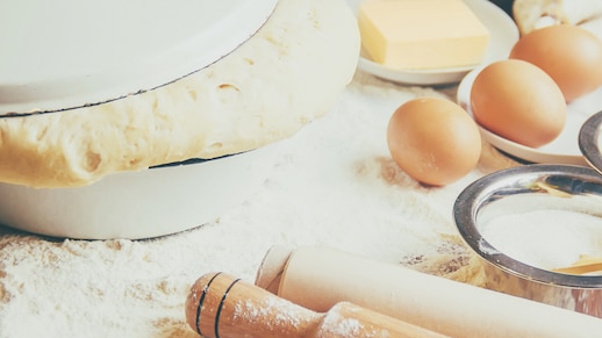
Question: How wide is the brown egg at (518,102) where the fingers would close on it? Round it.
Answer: 4cm

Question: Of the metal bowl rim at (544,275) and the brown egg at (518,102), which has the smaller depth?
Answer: the metal bowl rim

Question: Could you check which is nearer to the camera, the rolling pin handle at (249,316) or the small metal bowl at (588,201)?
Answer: the rolling pin handle

